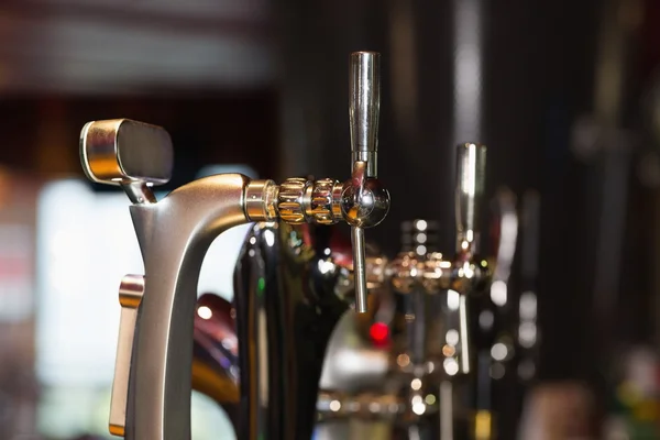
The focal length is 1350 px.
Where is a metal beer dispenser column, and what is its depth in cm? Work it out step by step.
Pixel: (193, 237)
Edges: (110, 428), (364, 52)
Apparent size = √((364 − 110)² + (428 − 52)²) = 454 px
Physical size ≈ 38.2 cm
Distance from the camera = focal length × physical size / apparent size = 1350 × 38.2 / 454 = 113.6 cm
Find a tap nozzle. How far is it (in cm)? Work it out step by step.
Pixel: (363, 162)
Edges: (361, 311), (365, 52)
Apparent size = √((365 − 361)² + (311 − 52)²) = 259 px
Physical size ≈ 20.7 cm
Distance from the camera = focal length × physical size / apparent size = 1350 × 20.7 / 259 = 107.9 cm
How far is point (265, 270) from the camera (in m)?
1.23
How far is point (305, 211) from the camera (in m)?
1.08
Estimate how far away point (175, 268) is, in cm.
113.5
